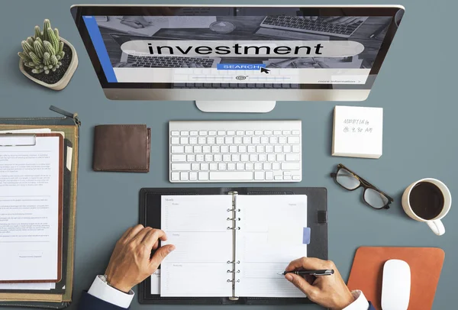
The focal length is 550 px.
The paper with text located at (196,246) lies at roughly 114.9 centimeters from the camera.
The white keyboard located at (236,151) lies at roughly 115.8 centimeters from the camera.
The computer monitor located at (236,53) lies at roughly 99.7 centimeters from the camera.
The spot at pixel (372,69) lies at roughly 104.0 centimeters from the camera.
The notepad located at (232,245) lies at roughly 114.7 centimeters from the camera.
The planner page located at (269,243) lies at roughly 114.7 centimeters from the camera.
